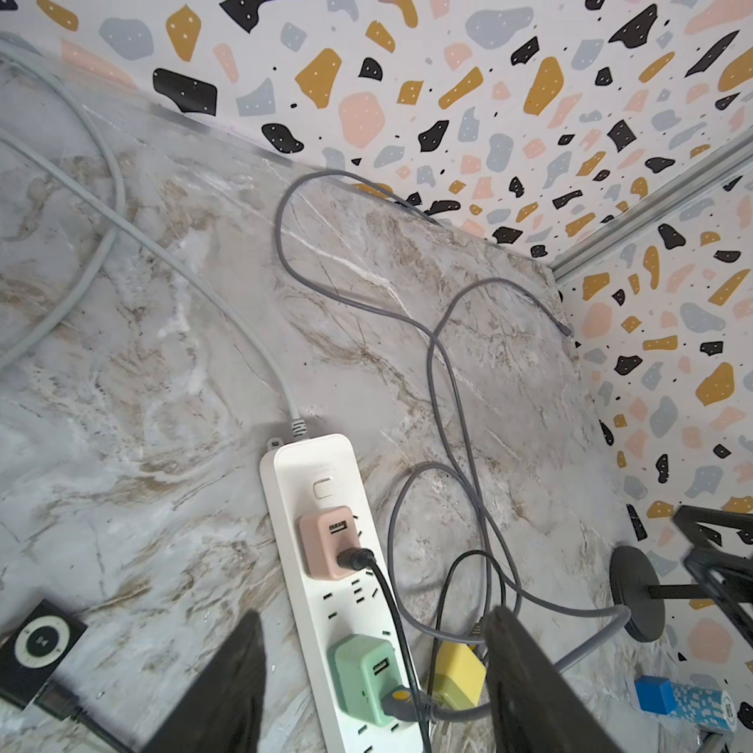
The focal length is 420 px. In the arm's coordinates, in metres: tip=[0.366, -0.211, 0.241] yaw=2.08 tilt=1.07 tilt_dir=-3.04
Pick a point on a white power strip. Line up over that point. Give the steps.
White power strip: at (338, 607)
Spot straight below the gripper: (158, 622)
Gap right in the image ≈ 0.111 m
Gap up in the image ≈ 0.009 m
Image right, in the arm's axes = (cos(yaw), sin(yaw)) = (cos(2.08), sin(2.08)) = (-0.487, 0.873)
Image up, in the arm's axes = (-sin(yaw), cos(yaw)) = (-0.873, -0.487)
Move = gap right * image right + gap up * image up = 0.111 * (-0.487, 0.873) + 0.009 * (-0.873, -0.487) = (-0.062, 0.093) m
New position = tip + move = (0.366, -0.211) + (-0.062, 0.093) = (0.304, -0.118) m
Distance to move = sqrt((-0.062)^2 + 0.093^2) = 0.112 m
Already lined up (within 0.02 m)? 0.112 >= 0.02, so no
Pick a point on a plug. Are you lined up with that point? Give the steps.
Plug: at (325, 529)
Spot straight below the gripper: (158, 622)
Gap right in the image ≈ 0.073 m
Gap up in the image ≈ 0.049 m
Image right, in the arm's axes = (cos(yaw), sin(yaw)) = (cos(2.08), sin(2.08)) = (-0.487, 0.873)
Image up, in the arm's axes = (-sin(yaw), cos(yaw)) = (-0.873, -0.487)
Move = gap right * image right + gap up * image up = 0.073 * (-0.487, 0.873) + 0.049 * (-0.873, -0.487) = (-0.078, 0.040) m
New position = tip + move = (0.366, -0.211) + (-0.078, 0.040) = (0.288, -0.171) m
Distance to move = sqrt((-0.078)^2 + 0.040^2) = 0.088 m
Lined up (within 0.02 m)? 0.088 >= 0.02, so no
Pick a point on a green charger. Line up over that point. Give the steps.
Green charger: at (363, 662)
Spot straight below the gripper: (158, 622)
Gap right in the image ≈ 0.112 m
Gap up in the image ≈ -0.021 m
Image right, in the arm's axes = (cos(yaw), sin(yaw)) = (cos(2.08), sin(2.08)) = (-0.487, 0.873)
Image up, in the arm's axes = (-sin(yaw), cos(yaw)) = (-0.873, -0.487)
Move = gap right * image right + gap up * image up = 0.112 * (-0.487, 0.873) + (-0.021) * (-0.873, -0.487) = (-0.036, 0.108) m
New position = tip + move = (0.366, -0.211) + (-0.036, 0.108) = (0.330, -0.103) m
Distance to move = sqrt((-0.036)^2 + 0.108^2) = 0.114 m
Already lined up (within 0.02 m)? 0.114 >= 0.02, so no
